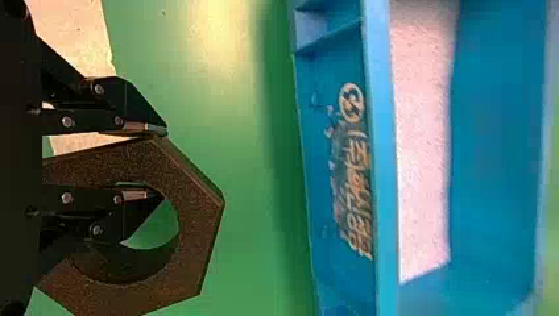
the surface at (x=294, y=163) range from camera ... 27.5 cm
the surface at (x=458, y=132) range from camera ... 34.7 cm
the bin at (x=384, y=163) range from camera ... 18.9 cm
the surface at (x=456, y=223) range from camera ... 36.7 cm
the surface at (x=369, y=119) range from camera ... 18.2 cm
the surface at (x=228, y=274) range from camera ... 26.2 cm
